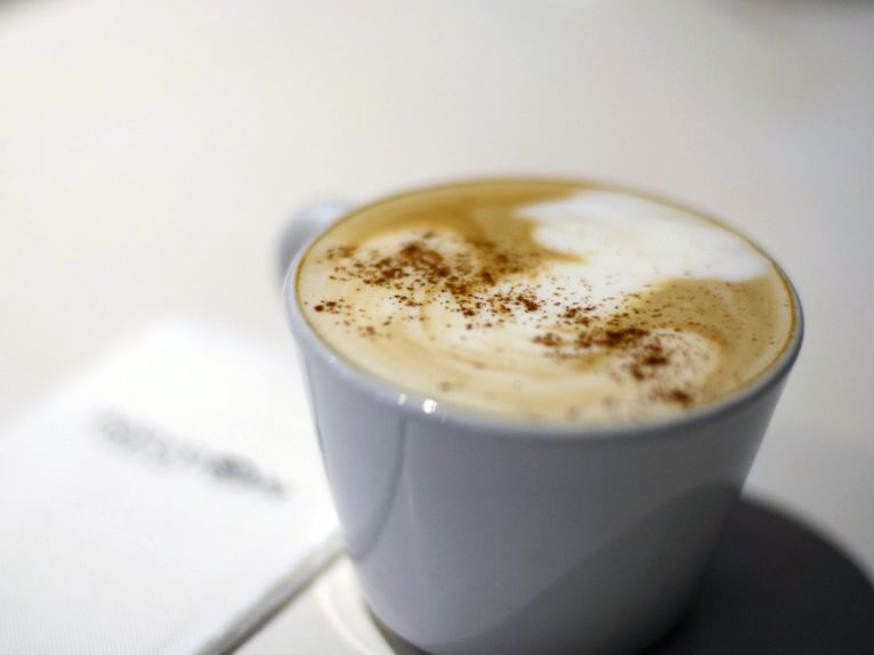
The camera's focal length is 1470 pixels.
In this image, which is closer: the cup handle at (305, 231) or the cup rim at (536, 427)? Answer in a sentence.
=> The nearer to the camera, of the cup handle at (305, 231) and the cup rim at (536, 427), is the cup rim.
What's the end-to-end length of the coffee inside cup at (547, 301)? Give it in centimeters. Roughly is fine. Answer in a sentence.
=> Judging from the image, the coffee inside cup at (547, 301) is about 9 cm long.
